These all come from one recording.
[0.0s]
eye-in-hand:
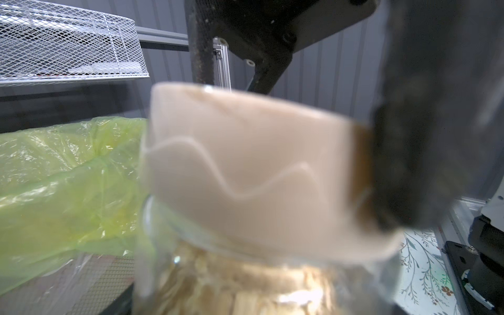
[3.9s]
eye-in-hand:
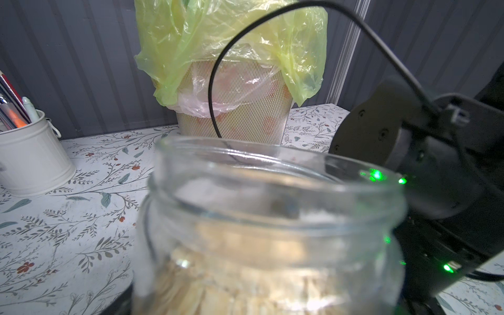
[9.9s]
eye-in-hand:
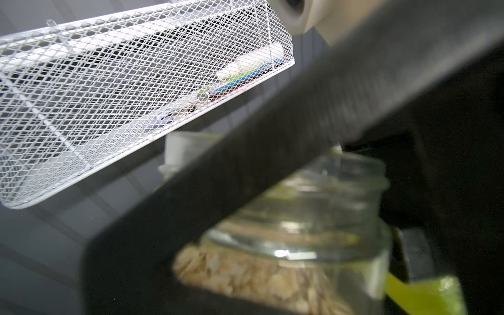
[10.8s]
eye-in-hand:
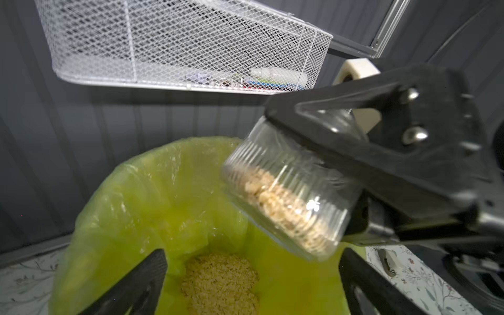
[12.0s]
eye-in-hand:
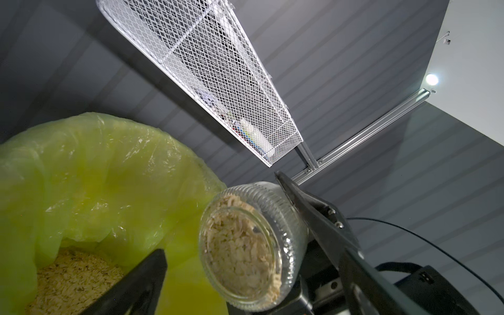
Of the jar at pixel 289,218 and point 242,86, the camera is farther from point 242,86.
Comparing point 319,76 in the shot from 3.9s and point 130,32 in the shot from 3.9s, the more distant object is point 130,32 in the shot from 3.9s.
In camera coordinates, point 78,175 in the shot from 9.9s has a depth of 0.168 m.
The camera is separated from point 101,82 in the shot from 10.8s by 0.185 m.
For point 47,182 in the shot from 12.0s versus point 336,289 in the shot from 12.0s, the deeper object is point 47,182 in the shot from 12.0s.
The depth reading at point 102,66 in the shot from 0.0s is 0.355 m.
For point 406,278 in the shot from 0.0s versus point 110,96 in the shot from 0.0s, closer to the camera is point 406,278 in the shot from 0.0s.
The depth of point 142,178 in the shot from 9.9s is 0.334 m.
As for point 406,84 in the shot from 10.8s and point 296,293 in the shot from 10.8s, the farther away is point 296,293 in the shot from 10.8s.
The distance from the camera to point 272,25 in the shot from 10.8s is 0.338 m.
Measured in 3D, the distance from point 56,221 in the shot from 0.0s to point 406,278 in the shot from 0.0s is 0.499 m.
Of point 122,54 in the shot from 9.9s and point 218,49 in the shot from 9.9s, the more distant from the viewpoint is point 218,49 in the shot from 9.9s.
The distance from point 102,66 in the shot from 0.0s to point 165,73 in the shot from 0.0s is 0.232 m.
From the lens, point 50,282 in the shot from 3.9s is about 0.217 m away.
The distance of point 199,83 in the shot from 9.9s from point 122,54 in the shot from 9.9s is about 0.107 m.
